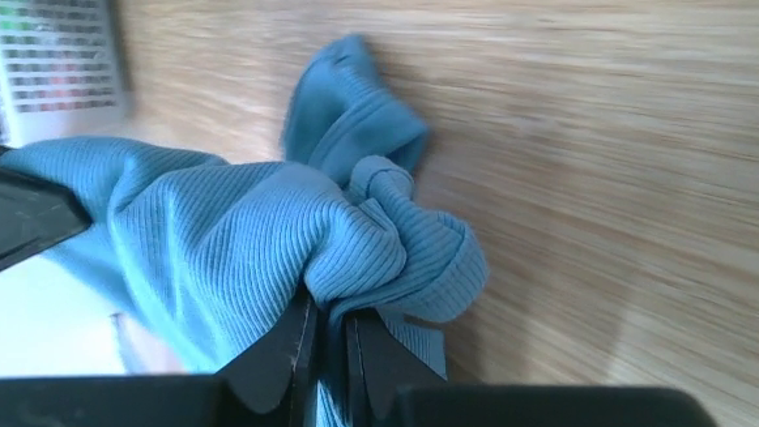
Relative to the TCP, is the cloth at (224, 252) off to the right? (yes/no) no
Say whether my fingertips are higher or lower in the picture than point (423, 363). higher
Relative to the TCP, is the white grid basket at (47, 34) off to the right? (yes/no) no
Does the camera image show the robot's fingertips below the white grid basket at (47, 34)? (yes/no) yes
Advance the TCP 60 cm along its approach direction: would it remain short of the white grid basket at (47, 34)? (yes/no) no
